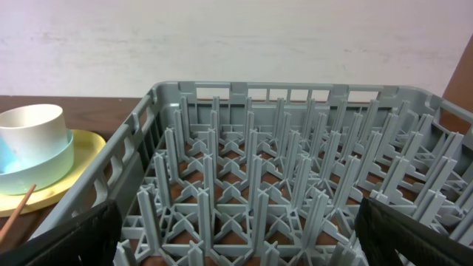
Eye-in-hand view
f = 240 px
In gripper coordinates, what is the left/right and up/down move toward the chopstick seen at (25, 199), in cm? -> 24.4 cm left; 11.6 cm down
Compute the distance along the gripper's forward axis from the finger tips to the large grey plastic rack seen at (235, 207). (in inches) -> 6.1 in
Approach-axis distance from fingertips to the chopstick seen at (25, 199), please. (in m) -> 0.145 m
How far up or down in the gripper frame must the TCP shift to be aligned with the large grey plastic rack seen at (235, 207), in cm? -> 13.4 cm down
